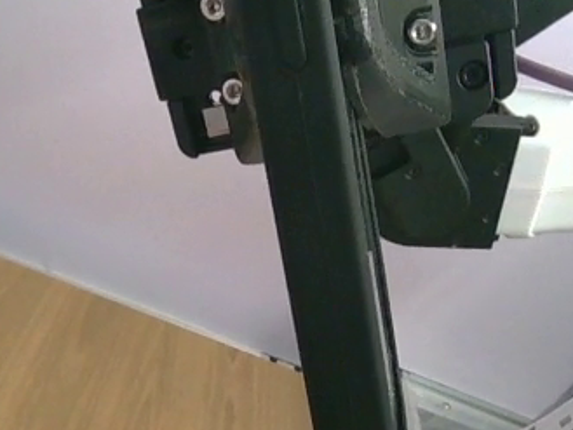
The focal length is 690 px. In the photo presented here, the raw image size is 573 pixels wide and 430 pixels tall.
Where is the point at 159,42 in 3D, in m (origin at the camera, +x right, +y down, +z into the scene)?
(-0.037, -0.049, 0.203)

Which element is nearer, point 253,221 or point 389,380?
point 389,380

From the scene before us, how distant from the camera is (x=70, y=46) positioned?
619 mm

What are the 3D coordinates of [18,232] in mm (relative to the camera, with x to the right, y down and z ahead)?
(-277, 18, 703)

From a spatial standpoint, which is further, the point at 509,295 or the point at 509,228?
the point at 509,295

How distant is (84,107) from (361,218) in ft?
1.951

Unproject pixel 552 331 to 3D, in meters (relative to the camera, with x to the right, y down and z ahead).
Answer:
(0.299, 0.131, 0.760)

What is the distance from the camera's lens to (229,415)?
1.975 feet

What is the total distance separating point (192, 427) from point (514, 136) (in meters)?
0.398

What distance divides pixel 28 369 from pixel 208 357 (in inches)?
6.94

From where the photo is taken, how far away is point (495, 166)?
0.930ft

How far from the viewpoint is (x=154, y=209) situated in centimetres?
69.2

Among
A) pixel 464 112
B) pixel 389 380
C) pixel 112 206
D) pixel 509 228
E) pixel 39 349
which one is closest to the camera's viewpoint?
pixel 389 380

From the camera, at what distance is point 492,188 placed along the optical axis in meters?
0.287

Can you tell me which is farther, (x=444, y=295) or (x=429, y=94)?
(x=444, y=295)

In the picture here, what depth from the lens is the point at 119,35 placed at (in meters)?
0.615

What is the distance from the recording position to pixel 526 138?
0.288m

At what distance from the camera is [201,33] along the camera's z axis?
0.202 metres

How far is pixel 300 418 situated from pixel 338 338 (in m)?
0.576

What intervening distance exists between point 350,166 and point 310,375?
29mm

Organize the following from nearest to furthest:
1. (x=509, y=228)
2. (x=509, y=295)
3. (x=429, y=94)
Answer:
(x=429, y=94), (x=509, y=228), (x=509, y=295)

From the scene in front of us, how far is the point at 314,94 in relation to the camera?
89 millimetres

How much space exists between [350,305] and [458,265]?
655 millimetres
